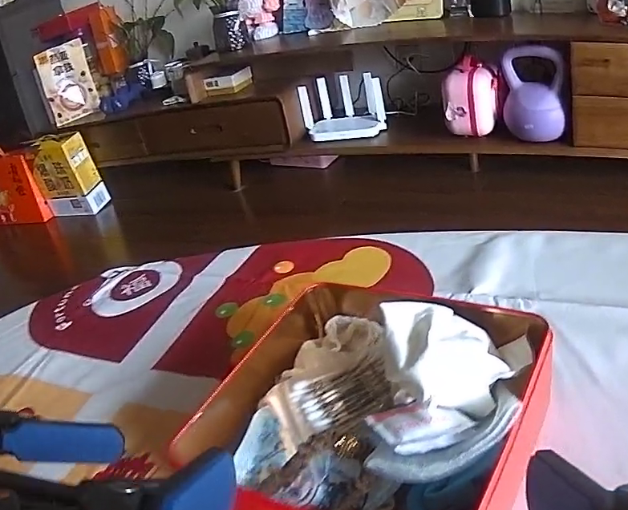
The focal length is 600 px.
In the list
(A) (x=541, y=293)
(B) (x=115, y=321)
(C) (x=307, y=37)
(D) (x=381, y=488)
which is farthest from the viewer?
(C) (x=307, y=37)

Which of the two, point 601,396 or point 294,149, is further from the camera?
point 294,149

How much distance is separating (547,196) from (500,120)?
0.257m

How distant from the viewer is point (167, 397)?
0.460m

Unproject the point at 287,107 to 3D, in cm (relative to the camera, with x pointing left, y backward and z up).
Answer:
(8.6, -179.0, 44.9)

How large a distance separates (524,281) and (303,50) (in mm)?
1359

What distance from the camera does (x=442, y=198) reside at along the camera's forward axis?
66.47 inches

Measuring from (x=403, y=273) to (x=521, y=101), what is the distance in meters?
1.149

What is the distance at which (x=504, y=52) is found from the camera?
1499 mm

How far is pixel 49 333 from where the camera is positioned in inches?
23.20

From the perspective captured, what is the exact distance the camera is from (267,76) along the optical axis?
1.872 metres

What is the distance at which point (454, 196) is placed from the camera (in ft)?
5.526

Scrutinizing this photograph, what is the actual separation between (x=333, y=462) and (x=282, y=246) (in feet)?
1.124

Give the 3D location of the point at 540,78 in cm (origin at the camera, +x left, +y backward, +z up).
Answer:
(-59.9, -149.3, 49.3)

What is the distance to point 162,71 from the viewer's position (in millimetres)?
2154

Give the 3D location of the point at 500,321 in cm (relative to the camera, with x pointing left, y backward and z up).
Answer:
(-12.0, -37.1, -4.2)

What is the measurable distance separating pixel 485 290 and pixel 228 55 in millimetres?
1576

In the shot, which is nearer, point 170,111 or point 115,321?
point 115,321

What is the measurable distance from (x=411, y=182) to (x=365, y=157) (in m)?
0.292

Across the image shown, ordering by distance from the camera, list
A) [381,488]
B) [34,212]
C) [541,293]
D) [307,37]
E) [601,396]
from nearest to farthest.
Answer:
[381,488]
[601,396]
[541,293]
[307,37]
[34,212]

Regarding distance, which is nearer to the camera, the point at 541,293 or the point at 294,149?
the point at 541,293

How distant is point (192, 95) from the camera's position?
1.869 m

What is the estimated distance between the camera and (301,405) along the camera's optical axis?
1.159ft
